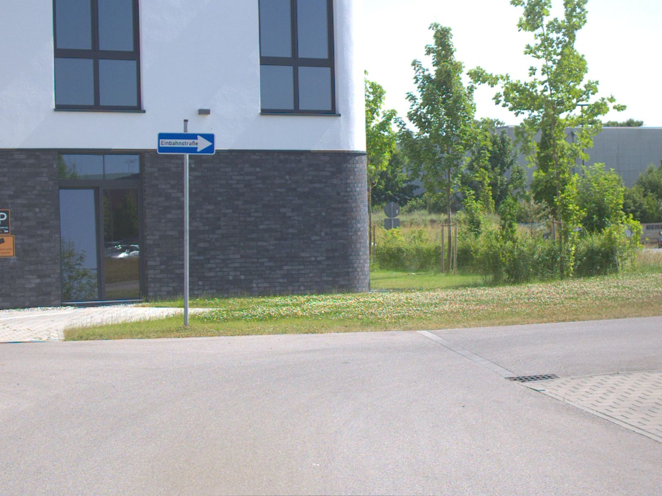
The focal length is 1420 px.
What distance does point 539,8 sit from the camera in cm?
3168

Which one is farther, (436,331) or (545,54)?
(545,54)

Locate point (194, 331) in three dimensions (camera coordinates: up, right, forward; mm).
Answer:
(-1126, -1849, 19220)

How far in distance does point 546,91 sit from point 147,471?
935 inches

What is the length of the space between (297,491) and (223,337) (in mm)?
10855

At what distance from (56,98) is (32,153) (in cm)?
113

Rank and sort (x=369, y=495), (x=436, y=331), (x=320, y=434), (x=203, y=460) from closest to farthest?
(x=369, y=495)
(x=203, y=460)
(x=320, y=434)
(x=436, y=331)

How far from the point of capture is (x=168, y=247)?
88.4 ft

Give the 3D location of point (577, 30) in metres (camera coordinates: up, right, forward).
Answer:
(4.75, 5.42, 31.27)

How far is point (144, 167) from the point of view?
2698 centimetres

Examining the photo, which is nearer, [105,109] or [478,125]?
[105,109]

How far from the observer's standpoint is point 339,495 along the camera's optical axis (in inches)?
319

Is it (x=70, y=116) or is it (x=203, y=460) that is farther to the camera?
(x=70, y=116)

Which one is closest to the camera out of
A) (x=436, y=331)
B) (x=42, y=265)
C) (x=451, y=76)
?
(x=436, y=331)

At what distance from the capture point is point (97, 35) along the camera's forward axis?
2677 centimetres

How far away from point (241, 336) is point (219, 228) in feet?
27.6

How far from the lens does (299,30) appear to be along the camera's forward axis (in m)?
28.7

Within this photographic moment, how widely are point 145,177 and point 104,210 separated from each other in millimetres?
994

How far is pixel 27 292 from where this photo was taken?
2574 centimetres

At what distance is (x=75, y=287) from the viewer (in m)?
26.3

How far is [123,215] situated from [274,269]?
124 inches

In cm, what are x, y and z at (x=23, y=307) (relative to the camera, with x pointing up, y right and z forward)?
(-107, -557, 2569)

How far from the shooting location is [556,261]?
2982cm
